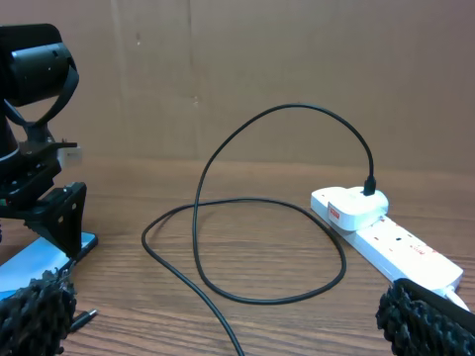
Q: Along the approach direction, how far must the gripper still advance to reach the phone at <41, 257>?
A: Close to 0.23 m.
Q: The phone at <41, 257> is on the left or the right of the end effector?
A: left
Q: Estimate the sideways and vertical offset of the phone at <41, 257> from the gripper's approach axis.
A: It's 0.23 m left and 0.17 m down in the gripper's frame.
